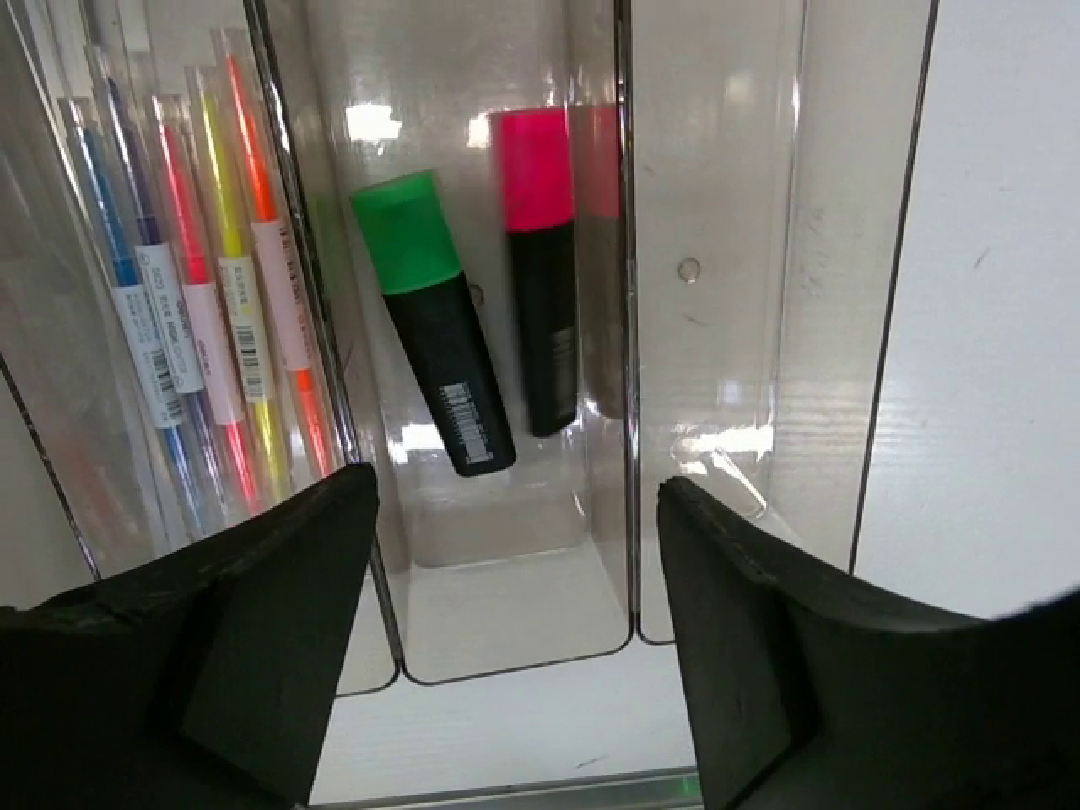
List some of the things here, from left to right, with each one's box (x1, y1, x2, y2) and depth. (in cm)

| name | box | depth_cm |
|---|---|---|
| clear plastic organizer | [0, 2, 397, 692] | 21.7 |
| blue pen | [61, 98, 208, 537] | 22.1 |
| blue pen | [88, 46, 235, 515] | 20.2 |
| yellow pen | [186, 68, 290, 503] | 20.3 |
| orange pen | [214, 30, 336, 478] | 20.9 |
| clear plastic organizer | [253, 0, 631, 683] | 27.9 |
| green and black highlighter | [349, 170, 516, 476] | 20.5 |
| pink and black highlighter | [493, 108, 579, 437] | 19.8 |
| clear plastic organizer | [631, 0, 928, 643] | 22.3 |

